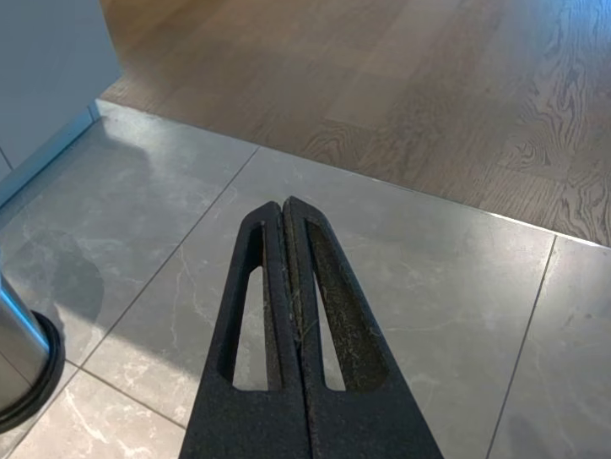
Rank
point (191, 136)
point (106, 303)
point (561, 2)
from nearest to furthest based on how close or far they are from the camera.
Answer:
1. point (106, 303)
2. point (191, 136)
3. point (561, 2)

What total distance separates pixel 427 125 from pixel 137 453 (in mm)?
845

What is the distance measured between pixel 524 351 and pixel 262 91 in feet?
2.605

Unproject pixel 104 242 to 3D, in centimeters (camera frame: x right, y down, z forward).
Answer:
(-37.8, 2.4, 98.5)

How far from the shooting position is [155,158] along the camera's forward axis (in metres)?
1.134

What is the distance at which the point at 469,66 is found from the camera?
4.297 ft

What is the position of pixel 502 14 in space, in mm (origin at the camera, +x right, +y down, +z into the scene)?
(494, -544, 1454)

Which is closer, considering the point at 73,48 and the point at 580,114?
the point at 73,48

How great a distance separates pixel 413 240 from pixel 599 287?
11.30 inches

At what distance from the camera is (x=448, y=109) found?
1.209 meters

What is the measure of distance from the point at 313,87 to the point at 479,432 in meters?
0.831

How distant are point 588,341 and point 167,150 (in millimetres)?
840

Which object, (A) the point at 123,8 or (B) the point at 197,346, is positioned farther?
(A) the point at 123,8

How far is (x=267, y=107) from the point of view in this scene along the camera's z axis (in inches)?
48.87

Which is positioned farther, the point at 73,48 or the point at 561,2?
the point at 561,2

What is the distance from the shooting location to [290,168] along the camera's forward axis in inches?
43.42

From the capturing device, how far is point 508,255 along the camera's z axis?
0.940m

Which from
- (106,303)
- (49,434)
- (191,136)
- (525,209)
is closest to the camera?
(49,434)

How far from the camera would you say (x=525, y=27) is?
1413 mm

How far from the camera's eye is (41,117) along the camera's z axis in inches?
39.80

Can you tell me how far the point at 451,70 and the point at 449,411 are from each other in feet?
2.708

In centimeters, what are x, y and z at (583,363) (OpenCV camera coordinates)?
(39.0, 19.0, 81.3)

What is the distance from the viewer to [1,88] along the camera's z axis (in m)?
0.914
